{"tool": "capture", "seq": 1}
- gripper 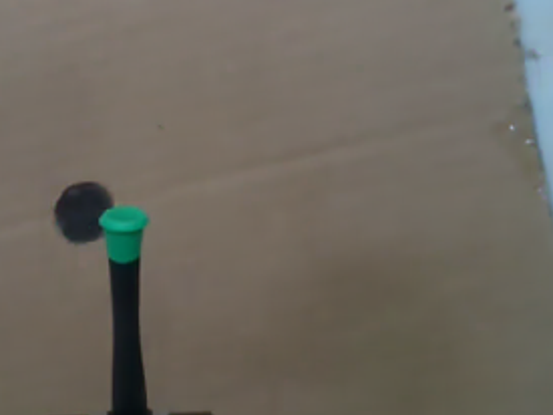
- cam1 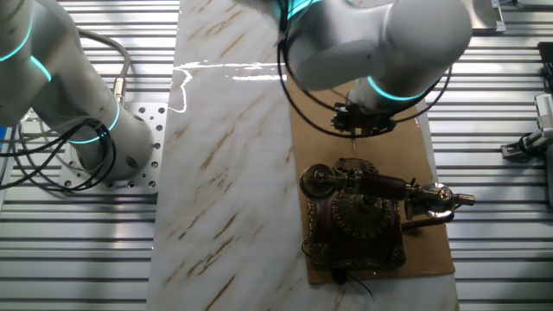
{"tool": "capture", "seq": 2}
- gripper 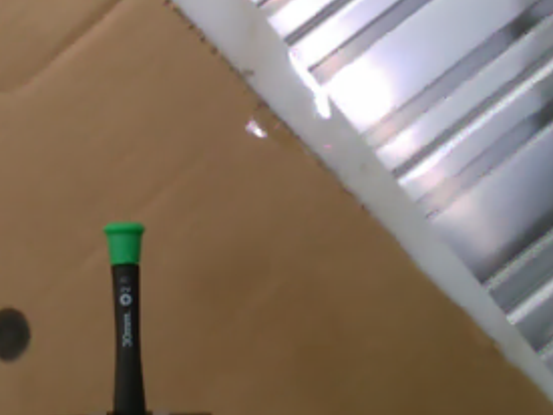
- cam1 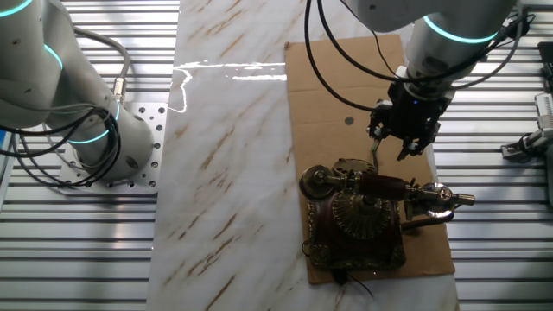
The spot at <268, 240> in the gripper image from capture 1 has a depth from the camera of thirteen inches.
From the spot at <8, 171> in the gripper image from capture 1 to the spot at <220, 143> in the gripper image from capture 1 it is three inches.
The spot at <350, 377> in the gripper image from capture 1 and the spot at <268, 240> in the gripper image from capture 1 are two inches apart.
